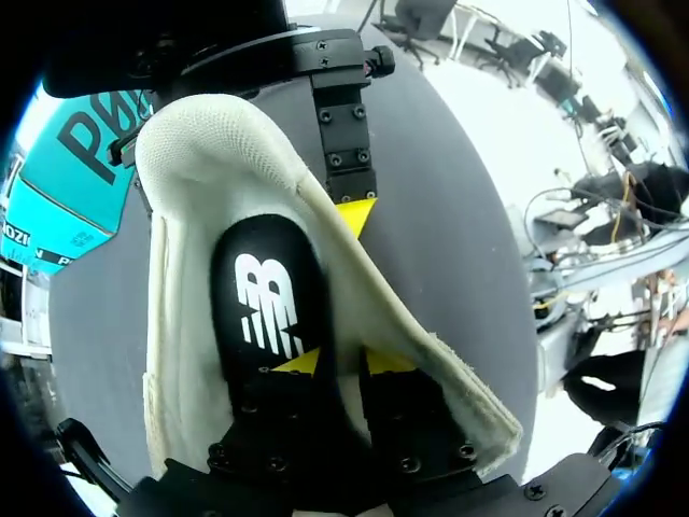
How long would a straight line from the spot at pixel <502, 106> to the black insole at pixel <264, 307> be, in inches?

The distance is about 68.7 inches.

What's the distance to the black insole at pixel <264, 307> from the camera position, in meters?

It's 0.108 meters away.

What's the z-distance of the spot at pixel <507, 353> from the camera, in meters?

The depth is 0.138 meters.

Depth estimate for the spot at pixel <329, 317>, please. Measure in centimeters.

Around 11.7 centimeters.

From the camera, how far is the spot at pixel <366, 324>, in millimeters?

Maybe 104 millimeters.

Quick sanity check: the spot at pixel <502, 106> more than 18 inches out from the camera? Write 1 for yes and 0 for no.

1

